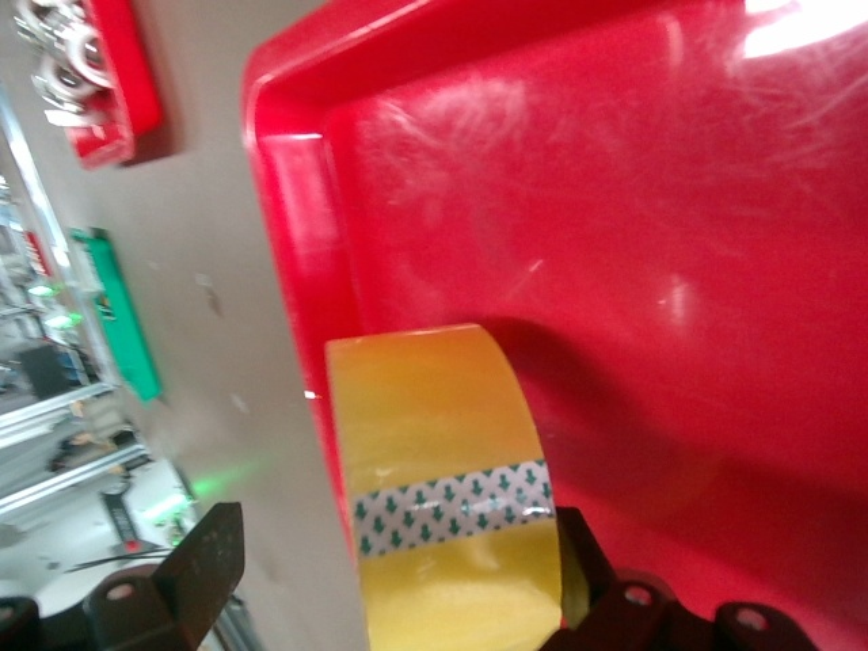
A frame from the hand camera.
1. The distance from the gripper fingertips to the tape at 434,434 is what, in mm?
about 45 mm
